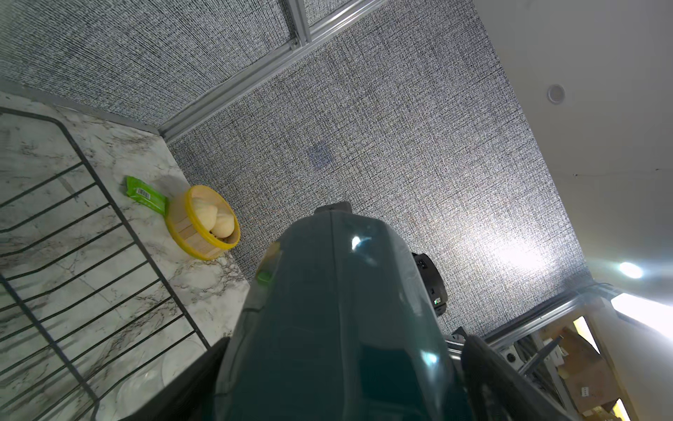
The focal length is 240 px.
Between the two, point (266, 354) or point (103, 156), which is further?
point (103, 156)

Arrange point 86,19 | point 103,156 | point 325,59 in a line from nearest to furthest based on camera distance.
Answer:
point 86,19
point 103,156
point 325,59

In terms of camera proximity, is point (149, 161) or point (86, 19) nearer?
point (86, 19)

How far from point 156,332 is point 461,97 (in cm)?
84.1

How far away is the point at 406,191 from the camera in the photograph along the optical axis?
0.692 meters

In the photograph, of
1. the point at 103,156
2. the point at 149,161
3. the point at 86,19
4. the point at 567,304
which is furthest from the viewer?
the point at 567,304

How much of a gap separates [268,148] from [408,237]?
0.478 meters

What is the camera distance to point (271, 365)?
0.211 ft

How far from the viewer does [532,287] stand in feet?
2.366

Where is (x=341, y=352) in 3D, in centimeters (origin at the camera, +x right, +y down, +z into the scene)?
(-0.1, 3.6, 6.5)

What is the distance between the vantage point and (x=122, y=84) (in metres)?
0.479

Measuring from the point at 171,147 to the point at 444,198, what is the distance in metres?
0.807

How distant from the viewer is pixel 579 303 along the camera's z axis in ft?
2.290

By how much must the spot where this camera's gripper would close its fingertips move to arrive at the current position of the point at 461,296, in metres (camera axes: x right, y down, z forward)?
(0.361, 0.187, 0.631)

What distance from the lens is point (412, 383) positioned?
2.46 inches

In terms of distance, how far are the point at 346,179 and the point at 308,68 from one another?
1.013 ft

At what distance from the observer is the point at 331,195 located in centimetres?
69.3

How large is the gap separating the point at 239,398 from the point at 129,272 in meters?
0.416

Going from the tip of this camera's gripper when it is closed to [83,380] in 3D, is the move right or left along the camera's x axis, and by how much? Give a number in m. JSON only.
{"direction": "left", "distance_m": 0.295}

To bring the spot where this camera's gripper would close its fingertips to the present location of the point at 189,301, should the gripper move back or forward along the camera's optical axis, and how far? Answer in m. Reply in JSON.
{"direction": "forward", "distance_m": 0.357}

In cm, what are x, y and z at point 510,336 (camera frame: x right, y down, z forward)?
(50.9, 34.9, 71.5)

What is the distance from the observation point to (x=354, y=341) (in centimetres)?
6.7

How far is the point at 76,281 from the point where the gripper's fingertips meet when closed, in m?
0.402

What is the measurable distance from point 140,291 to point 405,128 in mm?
673

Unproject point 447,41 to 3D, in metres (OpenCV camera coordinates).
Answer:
(0.286, -0.446, 0.646)

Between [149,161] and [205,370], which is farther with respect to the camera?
[149,161]

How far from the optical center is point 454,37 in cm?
64.5
